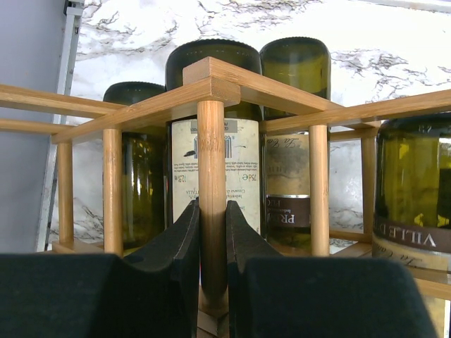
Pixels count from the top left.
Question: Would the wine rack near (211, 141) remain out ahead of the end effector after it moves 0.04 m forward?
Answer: no

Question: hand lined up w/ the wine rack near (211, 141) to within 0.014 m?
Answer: no

